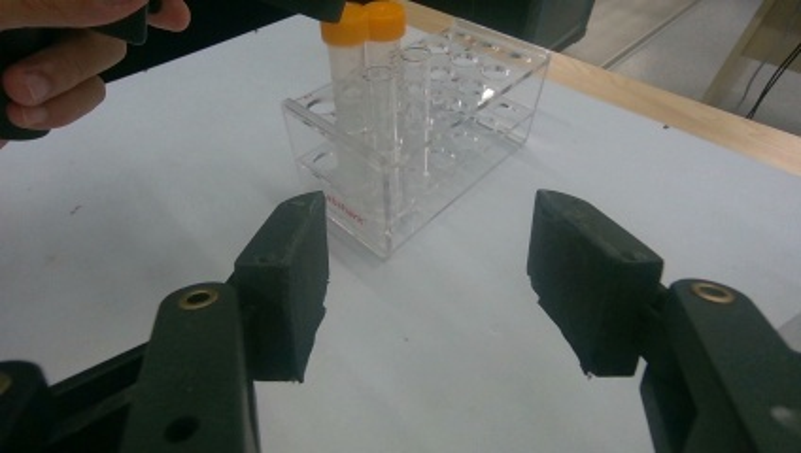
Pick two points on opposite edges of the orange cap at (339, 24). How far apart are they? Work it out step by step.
Actual size: about 1.9 cm
Opposite edges: (322, 24), (367, 24)
Size in the image = 367 - 322 = 45 px
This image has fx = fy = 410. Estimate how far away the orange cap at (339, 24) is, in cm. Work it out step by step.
Depth = focal length * actual size / size in the image = 410 * 1.9 / 45 = 17.3 cm
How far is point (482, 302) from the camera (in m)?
0.224
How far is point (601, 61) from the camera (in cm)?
187.4
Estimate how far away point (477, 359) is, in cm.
20.2
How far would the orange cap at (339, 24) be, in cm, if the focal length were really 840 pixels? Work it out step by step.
Depth = focal length * actual size / size in the image = 840 * 1.9 / 45 = 35.5 cm
